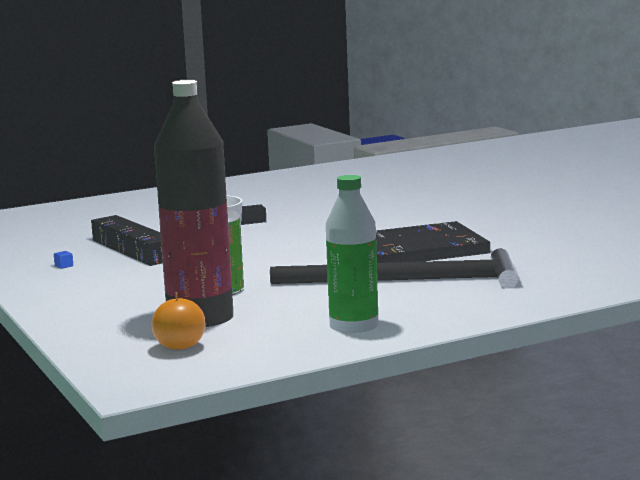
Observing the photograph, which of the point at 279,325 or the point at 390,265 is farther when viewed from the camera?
the point at 390,265

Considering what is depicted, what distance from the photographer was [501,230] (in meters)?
2.094

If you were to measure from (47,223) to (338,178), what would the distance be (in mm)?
800

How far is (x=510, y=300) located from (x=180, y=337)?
45.3 cm

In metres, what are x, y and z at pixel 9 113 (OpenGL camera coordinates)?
(-1.038, 0.423, -4.404)

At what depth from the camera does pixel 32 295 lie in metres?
1.859

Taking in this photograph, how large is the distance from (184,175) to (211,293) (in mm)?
159

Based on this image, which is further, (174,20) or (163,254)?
(174,20)

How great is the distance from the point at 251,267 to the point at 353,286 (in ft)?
1.135

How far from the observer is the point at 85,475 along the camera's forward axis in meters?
2.840

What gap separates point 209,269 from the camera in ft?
5.507

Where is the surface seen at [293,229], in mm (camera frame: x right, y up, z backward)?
(-43, 17, -2153)

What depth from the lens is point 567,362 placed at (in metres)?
3.374

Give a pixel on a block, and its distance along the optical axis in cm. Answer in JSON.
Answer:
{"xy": [253, 214], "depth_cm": 219.5}

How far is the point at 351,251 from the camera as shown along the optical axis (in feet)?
5.326

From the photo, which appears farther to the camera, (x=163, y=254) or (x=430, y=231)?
(x=430, y=231)

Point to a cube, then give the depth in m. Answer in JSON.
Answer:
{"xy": [63, 259], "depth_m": 1.981}

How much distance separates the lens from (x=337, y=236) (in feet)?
5.327

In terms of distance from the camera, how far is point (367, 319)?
65.03 inches
